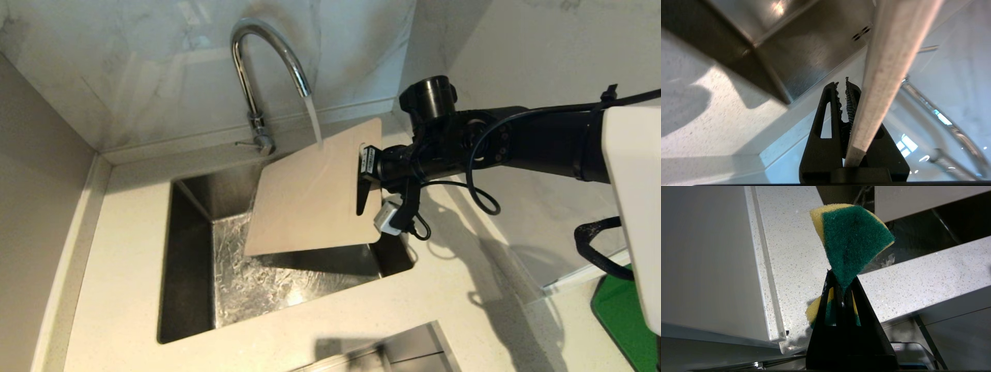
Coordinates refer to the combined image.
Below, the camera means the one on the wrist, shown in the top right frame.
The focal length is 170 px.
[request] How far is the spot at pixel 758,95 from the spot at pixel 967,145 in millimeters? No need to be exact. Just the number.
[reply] 401
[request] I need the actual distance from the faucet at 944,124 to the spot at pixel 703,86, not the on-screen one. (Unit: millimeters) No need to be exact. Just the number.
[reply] 434
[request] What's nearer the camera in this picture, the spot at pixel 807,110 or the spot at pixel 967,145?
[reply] spot at pixel 967,145
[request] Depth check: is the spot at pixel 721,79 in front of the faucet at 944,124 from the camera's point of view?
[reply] Yes
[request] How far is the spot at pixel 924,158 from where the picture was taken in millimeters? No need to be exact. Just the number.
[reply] 395
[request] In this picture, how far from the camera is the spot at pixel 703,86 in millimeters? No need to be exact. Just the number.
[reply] 189
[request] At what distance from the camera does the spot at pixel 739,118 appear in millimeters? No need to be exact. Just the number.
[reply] 277
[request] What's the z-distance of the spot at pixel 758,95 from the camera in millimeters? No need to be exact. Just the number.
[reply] 266
